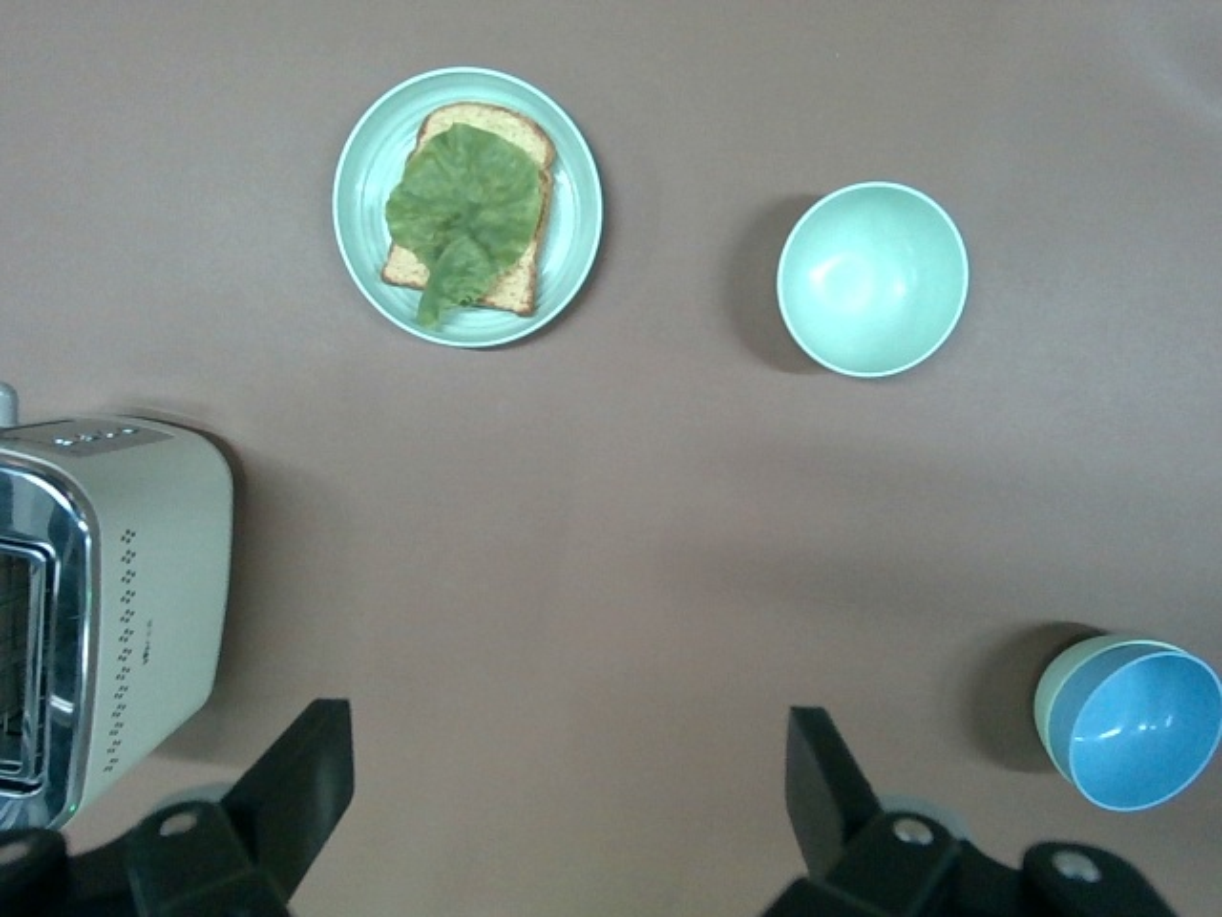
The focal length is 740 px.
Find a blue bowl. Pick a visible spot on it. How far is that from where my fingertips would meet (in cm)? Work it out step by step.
Where the fingertips would meet: at (570, 746), depth ~ 16.4 cm
Blue bowl: at (1148, 734), depth ~ 59.6 cm
Forward = object depth - fingertip depth = 59.6 - 16.4 = 43.2 cm
Right of the fingertips ~ 44.2 cm
Down from the fingertips ~ 15.5 cm
Straight-line distance = sqrt(forward**2 + right**2 + down**2) = sqrt(43.2**2 + 44.2**2 + 15.5**2) = 63.7 cm
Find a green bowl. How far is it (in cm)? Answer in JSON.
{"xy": [1056, 688], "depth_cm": 57.3}
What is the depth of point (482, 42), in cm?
54.8
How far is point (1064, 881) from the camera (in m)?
0.092
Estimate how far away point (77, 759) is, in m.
0.457
